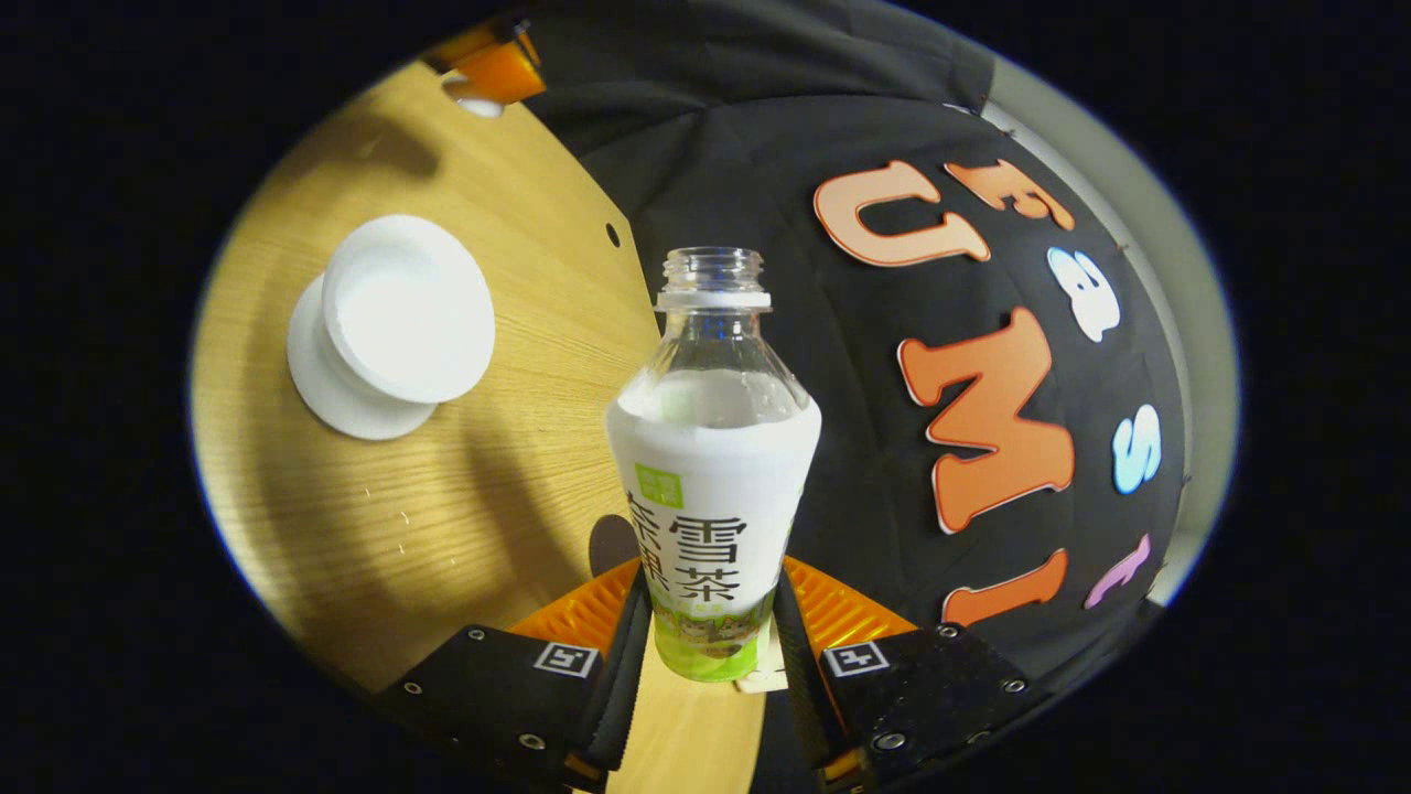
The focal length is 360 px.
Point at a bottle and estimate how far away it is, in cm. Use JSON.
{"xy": [712, 411], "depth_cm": 7.9}
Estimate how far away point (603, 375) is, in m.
0.391
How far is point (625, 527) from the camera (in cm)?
31.2
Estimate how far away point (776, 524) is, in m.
0.091
